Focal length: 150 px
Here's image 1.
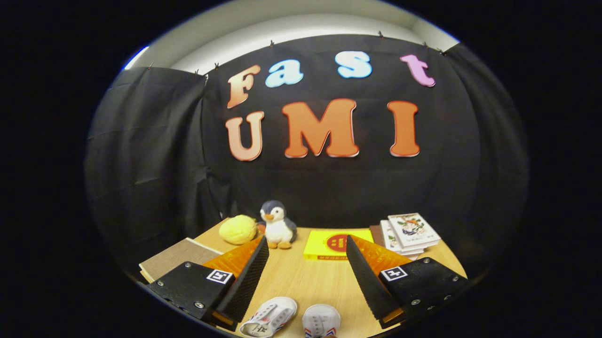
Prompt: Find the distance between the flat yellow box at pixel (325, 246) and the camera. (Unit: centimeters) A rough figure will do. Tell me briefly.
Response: It's about 49 cm away.

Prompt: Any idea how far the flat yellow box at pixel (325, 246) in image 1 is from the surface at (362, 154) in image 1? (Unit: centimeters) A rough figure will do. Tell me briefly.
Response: I get 49 cm.

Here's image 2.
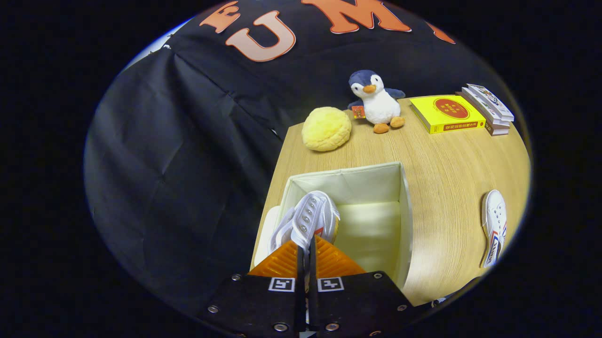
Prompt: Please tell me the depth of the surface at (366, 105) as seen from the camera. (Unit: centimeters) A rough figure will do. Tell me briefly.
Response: It's 39 cm away.

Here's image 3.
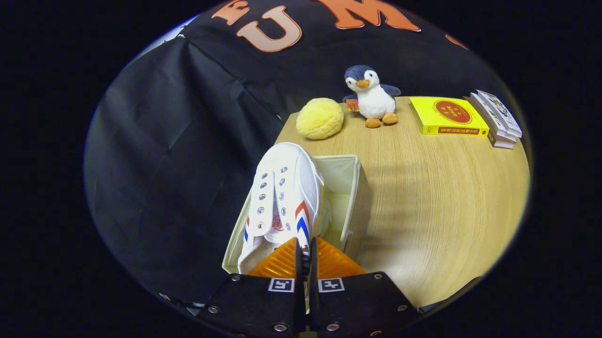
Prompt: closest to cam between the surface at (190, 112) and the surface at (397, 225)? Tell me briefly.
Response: The surface at (397, 225) is in front.

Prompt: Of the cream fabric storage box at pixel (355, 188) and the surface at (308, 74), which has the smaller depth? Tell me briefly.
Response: The cream fabric storage box at pixel (355, 188) is closer to the camera.

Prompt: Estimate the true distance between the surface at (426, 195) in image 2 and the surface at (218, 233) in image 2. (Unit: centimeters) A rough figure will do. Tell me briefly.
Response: That's roughly 78 cm.

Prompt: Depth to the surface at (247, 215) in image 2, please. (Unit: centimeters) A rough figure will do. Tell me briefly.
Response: Close to 76 cm.

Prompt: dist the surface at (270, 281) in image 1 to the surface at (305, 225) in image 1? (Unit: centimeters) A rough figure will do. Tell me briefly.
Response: About 52 cm.

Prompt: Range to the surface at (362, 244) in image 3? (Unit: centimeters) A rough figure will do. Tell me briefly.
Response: The camera is 27 cm from the surface at (362, 244) in image 3.

